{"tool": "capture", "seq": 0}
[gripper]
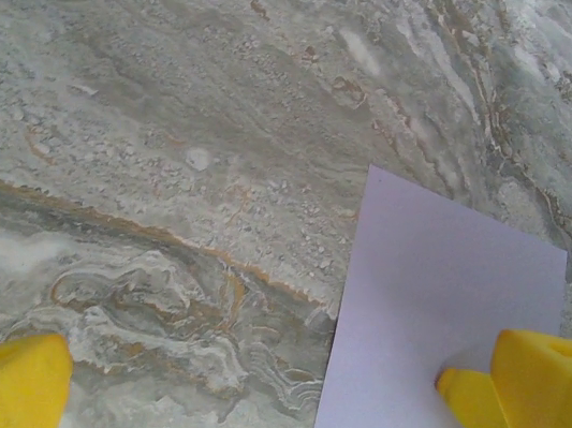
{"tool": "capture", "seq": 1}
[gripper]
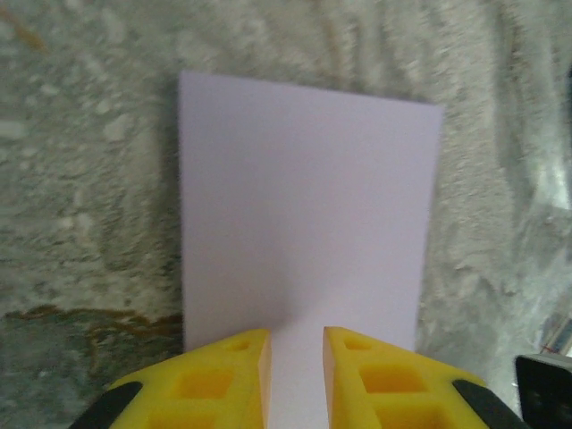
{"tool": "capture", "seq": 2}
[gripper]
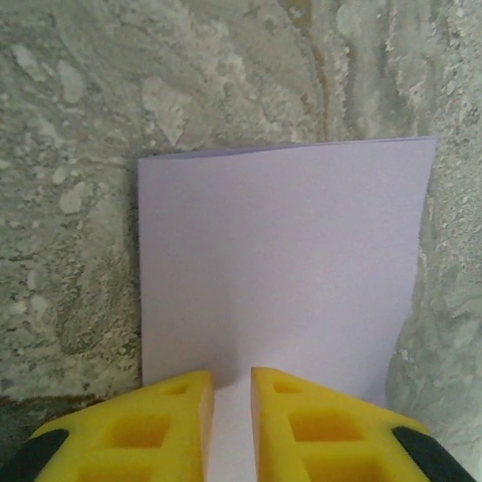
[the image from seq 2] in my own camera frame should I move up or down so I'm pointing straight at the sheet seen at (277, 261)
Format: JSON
{"value": "up"}
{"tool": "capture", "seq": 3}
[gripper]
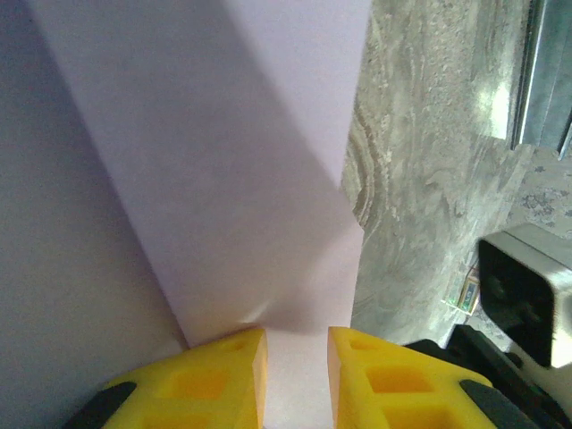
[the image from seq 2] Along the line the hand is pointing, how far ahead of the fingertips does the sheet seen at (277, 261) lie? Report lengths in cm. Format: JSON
{"value_cm": 1.2}
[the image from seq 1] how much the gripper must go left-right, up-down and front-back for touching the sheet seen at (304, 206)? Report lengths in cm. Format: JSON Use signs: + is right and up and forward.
{"right_cm": 0.2, "up_cm": 3.3, "forward_cm": 1.8}
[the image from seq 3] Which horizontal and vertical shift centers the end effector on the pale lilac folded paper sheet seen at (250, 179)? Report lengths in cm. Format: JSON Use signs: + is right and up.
{"right_cm": -1.0, "up_cm": 4.5}
